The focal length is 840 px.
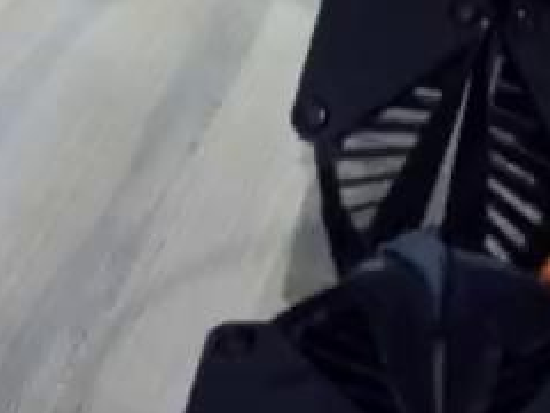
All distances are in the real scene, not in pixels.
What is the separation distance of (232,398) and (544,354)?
0.170 feet

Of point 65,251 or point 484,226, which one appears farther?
point 65,251

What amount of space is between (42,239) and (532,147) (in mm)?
183

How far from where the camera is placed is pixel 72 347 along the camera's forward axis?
299mm

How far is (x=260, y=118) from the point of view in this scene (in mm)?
337

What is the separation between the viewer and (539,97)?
0.20 metres

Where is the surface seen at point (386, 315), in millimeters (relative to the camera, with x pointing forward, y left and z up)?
(150, -20, -20)

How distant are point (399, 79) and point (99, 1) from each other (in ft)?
0.62

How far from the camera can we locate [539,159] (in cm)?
20.5

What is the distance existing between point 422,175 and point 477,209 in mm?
17

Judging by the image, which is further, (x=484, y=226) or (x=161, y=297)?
(x=161, y=297)

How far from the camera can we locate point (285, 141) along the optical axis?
333mm

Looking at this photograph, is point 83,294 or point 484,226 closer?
point 484,226

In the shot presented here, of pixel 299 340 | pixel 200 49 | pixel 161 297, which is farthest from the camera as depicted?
pixel 200 49

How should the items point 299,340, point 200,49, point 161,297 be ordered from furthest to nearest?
point 200,49 → point 161,297 → point 299,340

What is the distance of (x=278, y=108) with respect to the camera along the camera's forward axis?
1.112 ft

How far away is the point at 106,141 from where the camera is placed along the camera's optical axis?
1.087 ft

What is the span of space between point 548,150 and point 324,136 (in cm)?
5.6

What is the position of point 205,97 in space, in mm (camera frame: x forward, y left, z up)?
(340, 26, 43)

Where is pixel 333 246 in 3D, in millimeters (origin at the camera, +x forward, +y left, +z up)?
(224, -16, -11)

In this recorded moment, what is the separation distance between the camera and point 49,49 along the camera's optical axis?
1.140 ft

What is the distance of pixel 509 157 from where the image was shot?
208 millimetres

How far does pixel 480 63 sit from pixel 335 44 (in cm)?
3.8
